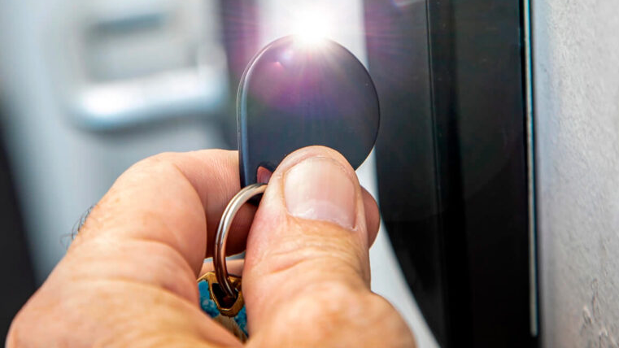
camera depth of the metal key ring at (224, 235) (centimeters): 20.2
